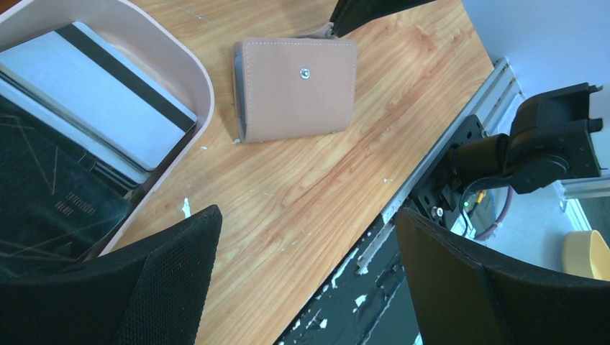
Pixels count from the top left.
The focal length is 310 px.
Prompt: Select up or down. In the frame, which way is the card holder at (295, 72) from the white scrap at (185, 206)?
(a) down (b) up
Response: (b) up

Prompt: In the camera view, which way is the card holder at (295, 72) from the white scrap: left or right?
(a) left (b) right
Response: (b) right

